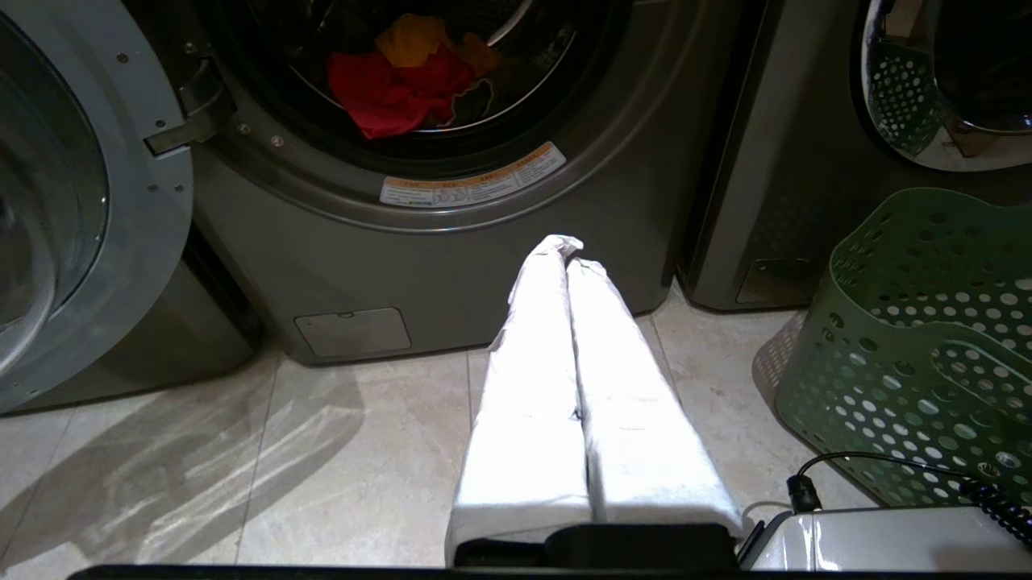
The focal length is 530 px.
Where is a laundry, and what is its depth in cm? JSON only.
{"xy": [392, 97], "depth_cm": 71.9}
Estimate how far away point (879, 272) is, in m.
0.74
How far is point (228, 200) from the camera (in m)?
0.60
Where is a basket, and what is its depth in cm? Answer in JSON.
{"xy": [905, 385], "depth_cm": 54.9}
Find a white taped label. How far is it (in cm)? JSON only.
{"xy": [403, 192], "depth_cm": 66.5}
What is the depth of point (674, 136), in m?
0.64
